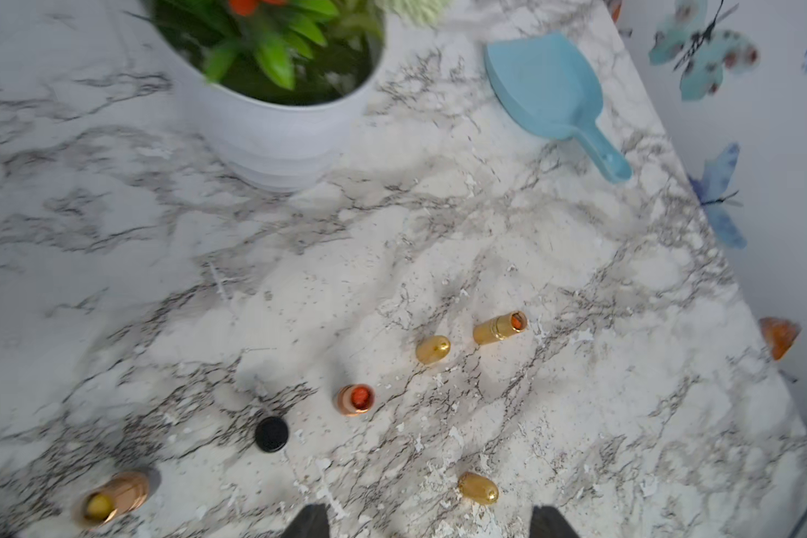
Ignoring left-right and up-down, how far ahead of the fingers along the gripper's axis is the black cap @ (273, 430)?
Answer:
Projected onto the approach axis, the distance from the fingertips to the black cap @ (273, 430) comes to 10.1 centimeters.
is it lined up with the black cap @ (273, 430) within 5 centimeters or not
Answer:
No.
